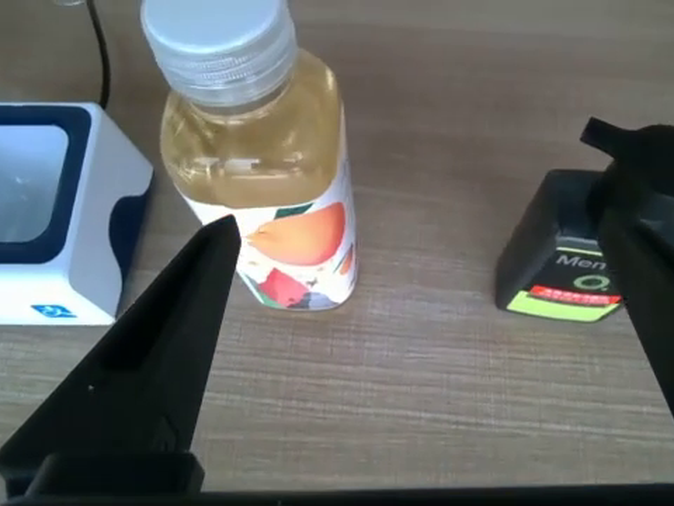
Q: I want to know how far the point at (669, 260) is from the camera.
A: Depth: 9.0 centimetres.
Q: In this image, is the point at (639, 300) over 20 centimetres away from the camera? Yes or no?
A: No
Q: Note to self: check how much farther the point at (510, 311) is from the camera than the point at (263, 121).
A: Depth difference is 11.2 centimetres.
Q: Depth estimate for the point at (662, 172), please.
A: Depth: 15.5 centimetres.
